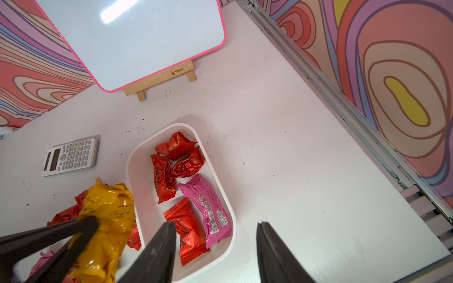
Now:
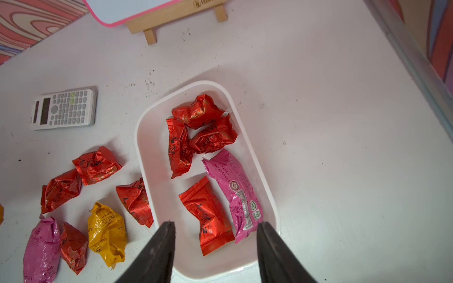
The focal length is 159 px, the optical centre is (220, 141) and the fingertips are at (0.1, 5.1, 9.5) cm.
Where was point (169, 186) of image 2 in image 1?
[156, 210]
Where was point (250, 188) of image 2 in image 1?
[217, 201]
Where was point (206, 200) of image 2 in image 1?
[186, 216]
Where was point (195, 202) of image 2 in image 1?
[177, 218]
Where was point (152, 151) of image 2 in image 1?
[141, 182]
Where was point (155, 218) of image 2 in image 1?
[142, 241]
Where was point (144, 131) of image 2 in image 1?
[133, 166]
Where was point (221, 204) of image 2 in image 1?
[198, 219]
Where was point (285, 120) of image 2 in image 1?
[243, 145]
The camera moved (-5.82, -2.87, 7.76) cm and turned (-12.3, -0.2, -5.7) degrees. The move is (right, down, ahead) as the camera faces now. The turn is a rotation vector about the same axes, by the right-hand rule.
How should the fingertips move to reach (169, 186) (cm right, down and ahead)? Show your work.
In image 1: (156, 210)
Lens distortion: small, but non-square pixels can throw off triangulation
Estimated depth ≈ 29.5 cm
Right of the camera ≈ -9.3 cm
Down from the camera ≈ 7.8 cm
From the fingertips = (right, down, depth) − fingertips = (-9.3, 7.8, 29.5) − (0.1, 5.1, 9.5) = (-9.4, 2.7, 20.0) cm
Is that point where the fingertips would close? no
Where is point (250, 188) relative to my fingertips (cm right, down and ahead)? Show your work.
In image 1: (217, 201)
Lens distortion: small
With the camera's turn undone = (217, 201) rotated by (12.3, 0.2, 5.7) degrees = (214, 164)
Shift in x = 214 − 250 = -36 px
Pixels from centre = 214 − 220 = -6 px
Depth = (focal length × move right − pixels from centre × move ahead) ÷ shift = (159 × (-5.82) − (-6) × 7.76) ÷ (-36) = (-925.38 − (-46.56)) ÷ (-36) = -878.82 ÷ (-36) = 24.4 cm
Right of the camera ≈ 4.7 cm
Down from the camera ≈ 6.8 cm
From the fingertips = (right, down, depth) − fingertips = (4.7, 6.8, 24.4) − (0.1, 5.1, 9.5) = (4.6, 1.7, 14.9) cm
Is that point where the fingertips would close? no
